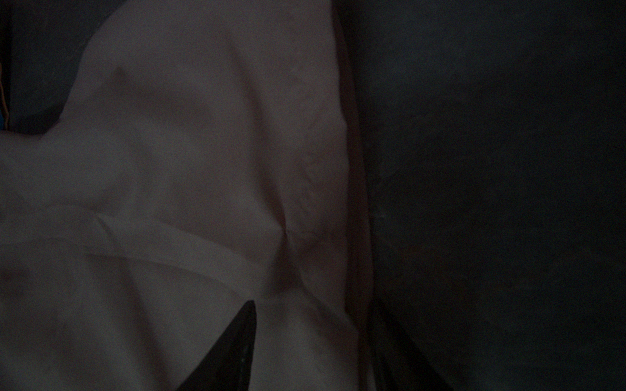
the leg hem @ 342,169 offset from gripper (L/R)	Right by 16 mm
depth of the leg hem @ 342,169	96 mm
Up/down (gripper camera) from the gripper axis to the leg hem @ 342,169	Up
